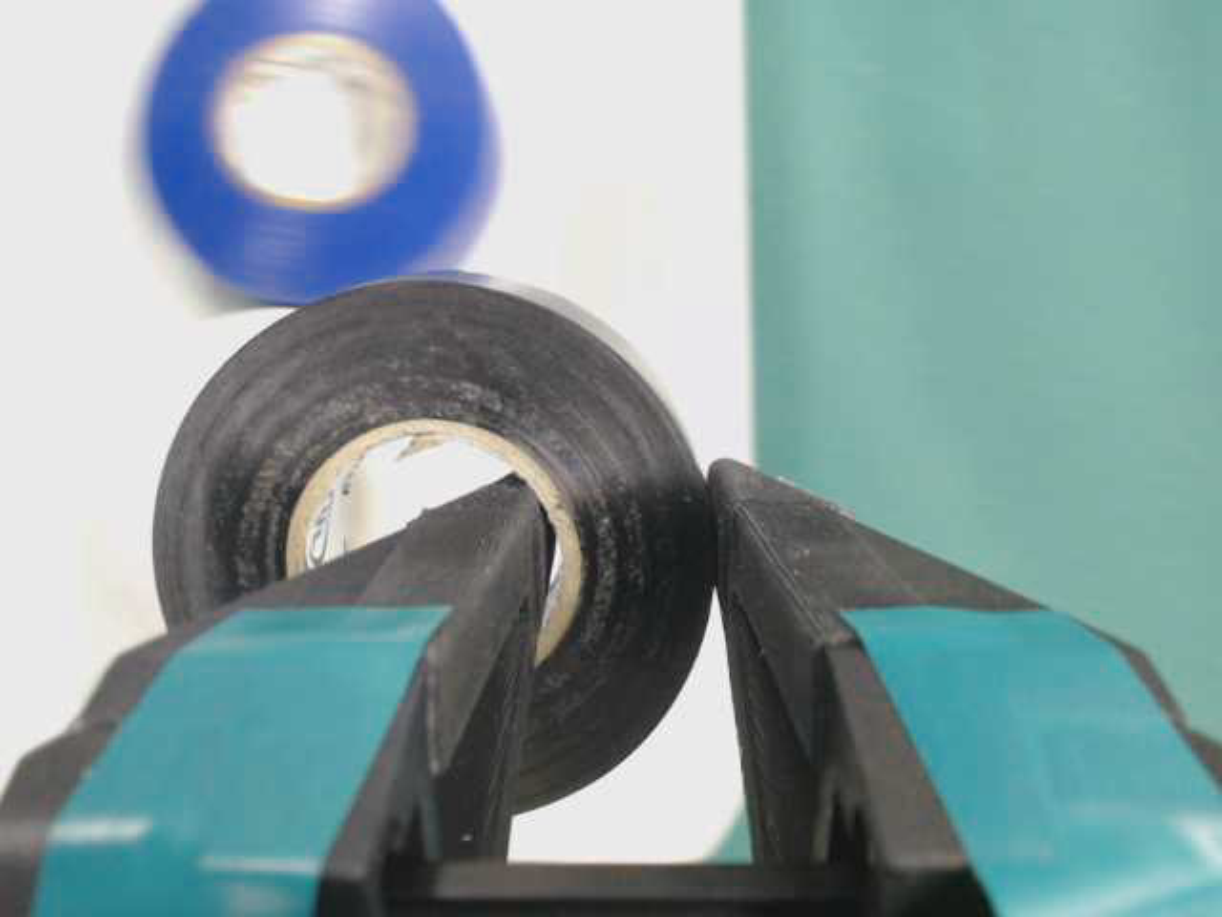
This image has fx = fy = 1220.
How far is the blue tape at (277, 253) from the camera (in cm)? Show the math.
True size ≈ 7.0 cm
Edges: (146, 151), (495, 151)
Apparent size = 495 − 146 = 349 px
Depth = focal length × true size / apparent size = 1220 × 7.0 / 349 = 24.5 cm
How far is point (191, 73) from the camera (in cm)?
24.3
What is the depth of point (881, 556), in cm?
11.8
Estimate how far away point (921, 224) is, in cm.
24.6
